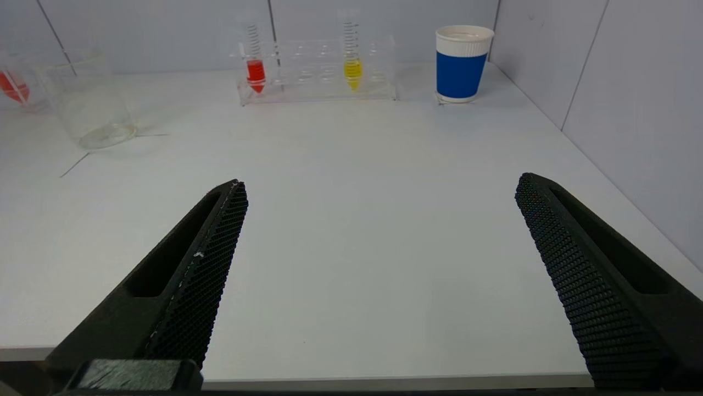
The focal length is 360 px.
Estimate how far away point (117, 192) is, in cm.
37.6
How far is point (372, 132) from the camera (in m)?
0.46
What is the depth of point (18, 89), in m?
0.56
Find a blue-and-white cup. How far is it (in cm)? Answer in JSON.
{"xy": [464, 78], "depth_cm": 49.3}
